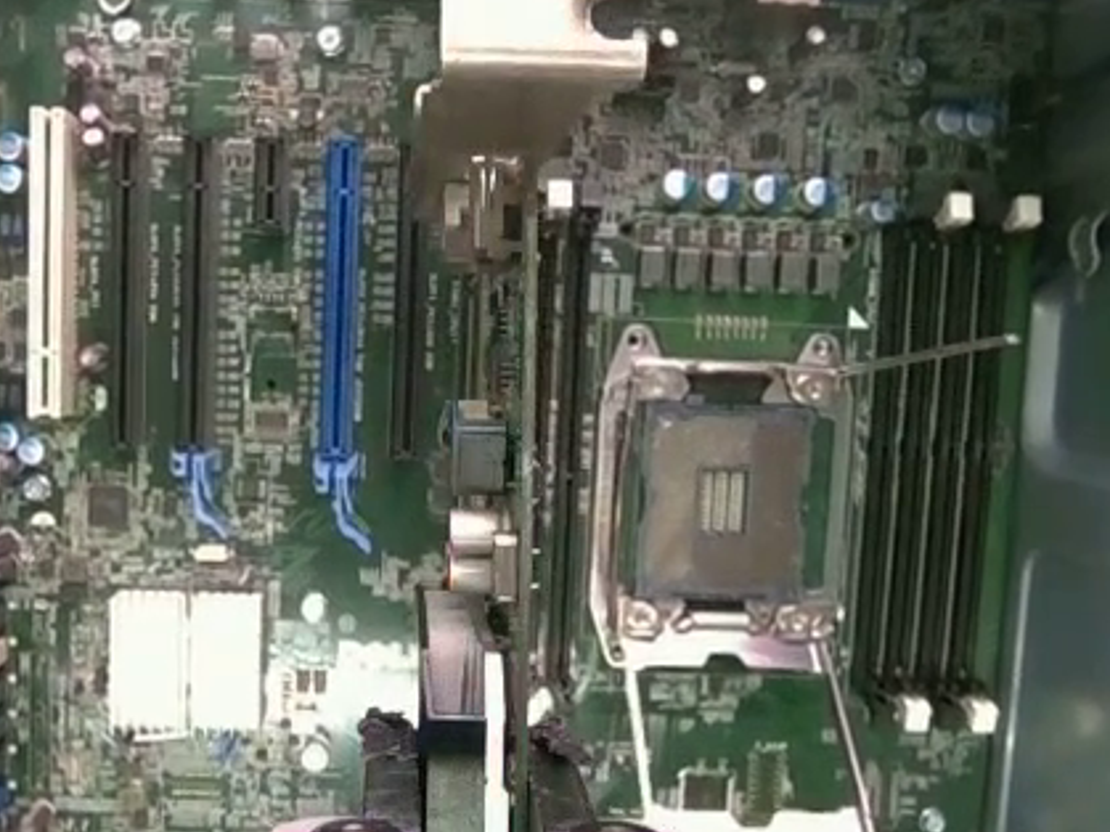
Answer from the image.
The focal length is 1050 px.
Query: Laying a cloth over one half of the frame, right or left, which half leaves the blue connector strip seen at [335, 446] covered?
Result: left
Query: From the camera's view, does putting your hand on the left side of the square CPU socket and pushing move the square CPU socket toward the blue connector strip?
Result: no
